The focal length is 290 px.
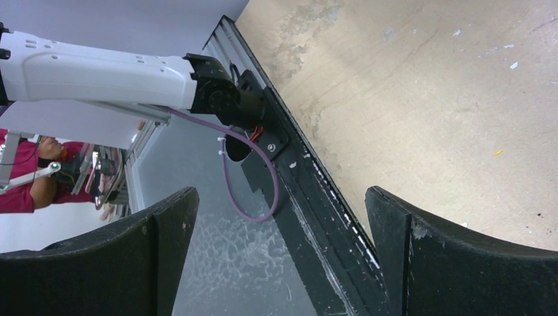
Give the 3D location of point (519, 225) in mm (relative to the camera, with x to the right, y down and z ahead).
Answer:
(214, 58, 255)

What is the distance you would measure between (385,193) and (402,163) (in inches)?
8.97

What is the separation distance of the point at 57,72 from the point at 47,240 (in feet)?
8.95

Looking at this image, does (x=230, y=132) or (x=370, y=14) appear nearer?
(x=370, y=14)

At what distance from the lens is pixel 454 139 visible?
0.990 feet

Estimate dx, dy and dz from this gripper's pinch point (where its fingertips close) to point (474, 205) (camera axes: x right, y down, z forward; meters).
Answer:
(0.191, 0.027, 0.131)

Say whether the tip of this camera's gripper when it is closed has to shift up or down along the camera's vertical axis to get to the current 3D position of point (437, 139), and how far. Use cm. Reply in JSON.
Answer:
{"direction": "up", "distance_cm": 4.0}

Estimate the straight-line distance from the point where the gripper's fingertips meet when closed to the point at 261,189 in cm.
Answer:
33.4

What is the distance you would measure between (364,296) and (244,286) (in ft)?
0.71

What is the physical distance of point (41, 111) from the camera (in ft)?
2.65

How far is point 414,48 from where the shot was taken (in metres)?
0.34

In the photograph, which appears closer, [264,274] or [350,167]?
[350,167]

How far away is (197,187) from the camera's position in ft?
2.02

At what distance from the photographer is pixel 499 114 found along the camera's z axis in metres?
0.28

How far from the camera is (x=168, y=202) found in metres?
0.12

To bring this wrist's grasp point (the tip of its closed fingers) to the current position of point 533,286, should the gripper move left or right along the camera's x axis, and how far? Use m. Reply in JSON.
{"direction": "right", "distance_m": 0.048}

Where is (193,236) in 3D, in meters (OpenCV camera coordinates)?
(-0.192, 0.157, 0.599)

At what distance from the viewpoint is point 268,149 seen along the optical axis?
0.47 m

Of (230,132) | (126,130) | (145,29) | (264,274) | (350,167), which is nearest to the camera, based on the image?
(350,167)

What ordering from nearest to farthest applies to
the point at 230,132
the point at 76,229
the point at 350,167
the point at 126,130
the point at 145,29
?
the point at 350,167 → the point at 230,132 → the point at 145,29 → the point at 126,130 → the point at 76,229

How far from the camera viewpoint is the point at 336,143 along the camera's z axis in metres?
0.40

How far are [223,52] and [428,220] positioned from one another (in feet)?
2.06

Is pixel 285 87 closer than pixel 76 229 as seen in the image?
Yes

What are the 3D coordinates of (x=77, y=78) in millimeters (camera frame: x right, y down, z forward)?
(-234, -95, 317)

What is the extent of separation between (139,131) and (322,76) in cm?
82.3

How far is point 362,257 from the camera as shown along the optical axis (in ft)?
1.14

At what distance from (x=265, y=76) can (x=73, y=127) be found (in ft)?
2.40
